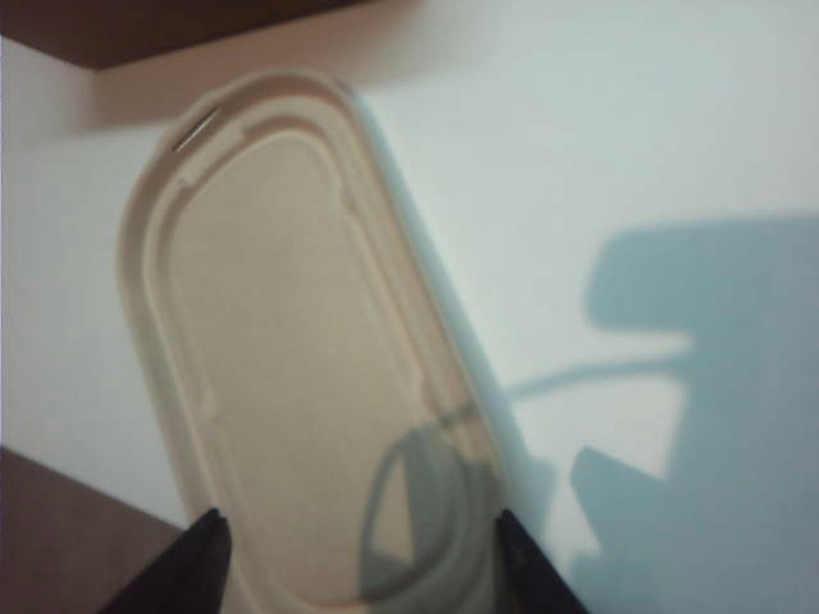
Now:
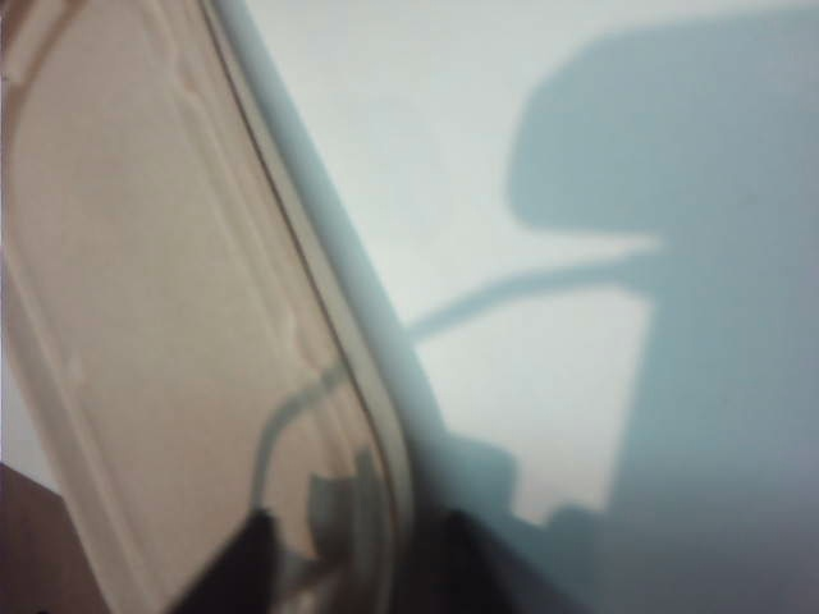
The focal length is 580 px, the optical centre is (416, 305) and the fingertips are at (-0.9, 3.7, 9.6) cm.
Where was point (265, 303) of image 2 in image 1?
[398, 365]
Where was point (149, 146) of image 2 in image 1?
[309, 240]
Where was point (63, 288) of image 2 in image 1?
[206, 336]
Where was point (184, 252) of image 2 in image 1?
[330, 319]
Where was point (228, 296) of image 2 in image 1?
[367, 357]
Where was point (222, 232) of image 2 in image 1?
[365, 308]
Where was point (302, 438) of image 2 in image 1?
[421, 462]
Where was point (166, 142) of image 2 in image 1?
[326, 240]
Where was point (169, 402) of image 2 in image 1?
[298, 435]
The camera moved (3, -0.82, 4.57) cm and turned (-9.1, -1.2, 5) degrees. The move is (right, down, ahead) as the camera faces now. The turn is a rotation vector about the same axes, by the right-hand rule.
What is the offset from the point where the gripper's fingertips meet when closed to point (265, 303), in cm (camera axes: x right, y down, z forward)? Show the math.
Same point in image 1: (398, 365)
Lens distortion: small
Without the rotation = (398, 365) rotated by (9.1, 1.2, -5) degrees = (411, 274)
Shift in x = 411 − 265 = 146 px
Pixels from centre = 411 − 416 = -5 px
Depth = (focal length × move right − pixels from centre × move ahead) / shift = (580 × 3 − (-5) × 4.57) / 146 = (1740 − (-22.85)) / 146 = 1762.85 / 146 = 12.1 cm
Right of the camera = (x − centre x) × depth / focal length = (265 − 416) × 12.1 / 580 = -3.2 cm
Down from the camera = (y − centre y) × depth / focal length = (303 − 305) × 12.1 / 580 = 0.0 cm
From the fingertips = (right, down, depth) − fingertips = (-3.2, 0.0, 12.1) − (-0.9, 3.7, 9.6) = (-2.3, -3.7, 2.5) cm
Would the fingertips close on that exact spot? no
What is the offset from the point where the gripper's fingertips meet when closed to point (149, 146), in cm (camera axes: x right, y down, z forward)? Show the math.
Same point in image 1: (309, 240)
Lens distortion: small
Without the rotation = (309, 240) rotated by (9.1, 1.2, -5) degrees = (309, 154)
Shift in x = 309 − 149 = 160 px
Pixels from centre = 309 − 416 = -107 px
Depth = (focal length × move right − pixels from centre × move ahead) / shift = (580 × 3 − (-107) × 4.57) / 160 = (1740 − (-488.99)) / 160 = 2228.99 / 160 = 13.9 cm
Right of the camera = (x − centre x) × depth / focal length = (149 − 416) × 13.9 / 580 = -6.4 cm
Down from the camera = (y − centre y) × depth / focal length = (146 − 305) × 13.9 / 580 = -3.8 cm
From the fingertips = (right, down, depth) − fingertips = (-6.4, -3.8, 13.9) − (-0.9, 3.7, 9.6) = (-5.5, -7.5, 4.3) cm
Would the fingertips close on that exact spot? no
